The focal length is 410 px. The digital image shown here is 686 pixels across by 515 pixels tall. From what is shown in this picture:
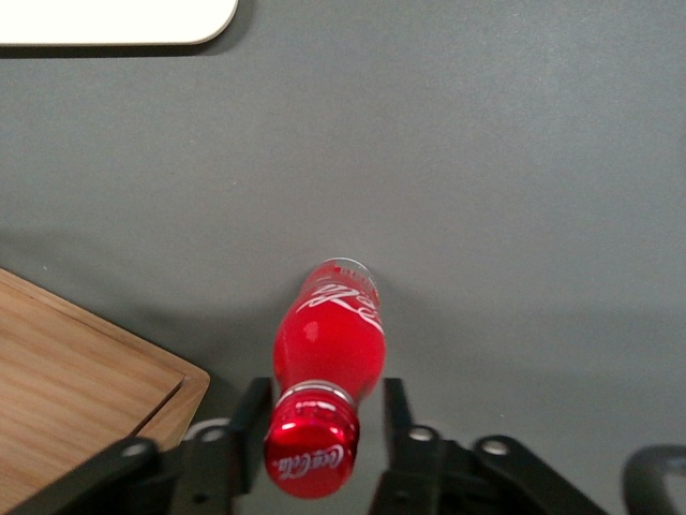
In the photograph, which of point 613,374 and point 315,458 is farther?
point 613,374

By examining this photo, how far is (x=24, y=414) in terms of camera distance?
7.60 inches

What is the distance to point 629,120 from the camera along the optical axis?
0.916ft

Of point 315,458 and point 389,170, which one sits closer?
point 315,458

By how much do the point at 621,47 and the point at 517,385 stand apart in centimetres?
24.5

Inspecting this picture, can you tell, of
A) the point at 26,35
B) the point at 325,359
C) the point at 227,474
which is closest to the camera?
the point at 227,474

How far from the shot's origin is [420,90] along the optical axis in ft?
0.908

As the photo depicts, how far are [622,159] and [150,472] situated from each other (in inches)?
12.75

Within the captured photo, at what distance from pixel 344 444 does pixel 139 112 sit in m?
0.263

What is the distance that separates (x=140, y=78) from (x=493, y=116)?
0.240 m

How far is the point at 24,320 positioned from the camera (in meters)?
0.247

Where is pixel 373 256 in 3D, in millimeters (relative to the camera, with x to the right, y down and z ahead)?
(18, -1, 294)

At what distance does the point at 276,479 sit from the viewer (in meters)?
0.119

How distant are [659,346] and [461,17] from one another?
27.6 centimetres

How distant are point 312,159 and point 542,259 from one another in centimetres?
17.8

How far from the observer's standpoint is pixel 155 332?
11.93 inches

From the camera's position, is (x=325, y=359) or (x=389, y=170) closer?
(x=325, y=359)

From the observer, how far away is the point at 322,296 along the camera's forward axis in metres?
0.192

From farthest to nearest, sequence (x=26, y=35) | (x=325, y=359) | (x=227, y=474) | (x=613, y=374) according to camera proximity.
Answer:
(x=613, y=374), (x=26, y=35), (x=325, y=359), (x=227, y=474)

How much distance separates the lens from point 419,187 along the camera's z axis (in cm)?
28.7

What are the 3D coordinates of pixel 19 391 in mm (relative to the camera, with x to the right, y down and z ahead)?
(-162, 66, 202)

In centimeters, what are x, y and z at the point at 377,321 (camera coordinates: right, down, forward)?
(1.4, 2.9, 18.8)

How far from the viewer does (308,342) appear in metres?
0.158
